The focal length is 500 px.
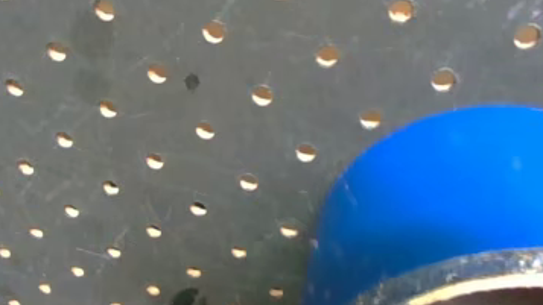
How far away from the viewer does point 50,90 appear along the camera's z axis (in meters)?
0.12

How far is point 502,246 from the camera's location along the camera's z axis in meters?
0.07

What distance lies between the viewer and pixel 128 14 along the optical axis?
0.11 metres

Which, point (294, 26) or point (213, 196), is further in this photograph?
point (213, 196)

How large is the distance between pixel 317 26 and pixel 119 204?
76mm

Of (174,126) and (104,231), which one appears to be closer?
(174,126)

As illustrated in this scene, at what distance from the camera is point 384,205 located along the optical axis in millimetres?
88

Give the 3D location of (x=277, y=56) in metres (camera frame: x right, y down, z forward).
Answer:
(0.001, -0.021, 0.110)

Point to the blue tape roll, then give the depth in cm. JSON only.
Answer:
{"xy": [496, 190], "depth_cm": 7.7}

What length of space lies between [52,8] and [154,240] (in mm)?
69

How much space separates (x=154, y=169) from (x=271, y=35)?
4.9cm

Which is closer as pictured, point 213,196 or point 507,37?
point 507,37

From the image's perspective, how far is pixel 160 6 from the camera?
0.11 meters

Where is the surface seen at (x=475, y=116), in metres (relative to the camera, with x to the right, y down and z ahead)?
(0.041, -0.007, 0.098)

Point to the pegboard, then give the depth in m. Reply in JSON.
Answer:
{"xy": [102, 93], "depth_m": 0.123}

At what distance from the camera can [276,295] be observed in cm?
14.8

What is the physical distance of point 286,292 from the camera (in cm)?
14.6

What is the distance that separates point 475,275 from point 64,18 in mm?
101

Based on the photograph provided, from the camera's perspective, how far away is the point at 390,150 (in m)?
0.10
